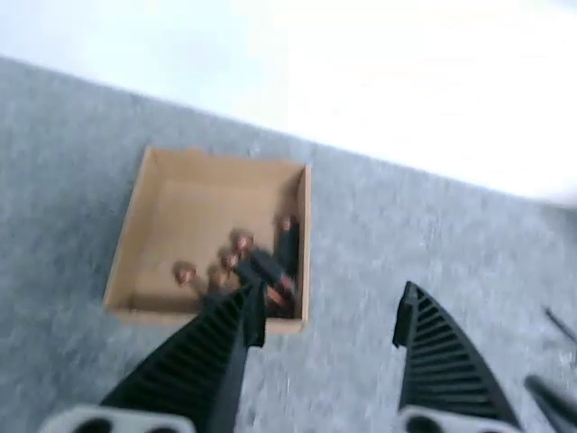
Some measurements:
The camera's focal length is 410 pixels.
What is the depth value of the box located at column 172, row 188 in centimetres? Digits only.
40.7

What's the distance from my viewpoint to the spot at pixel column 423, row 390 in centimetres? Digits only.
8.6

Need depth of the spot at pixel column 551, row 188 from the camera. Report lengths in centimetres. Digits only.
44.9

In this picture, how far from the camera is the spot at pixel column 378, row 415 in centimetres? Digits only.
33.2

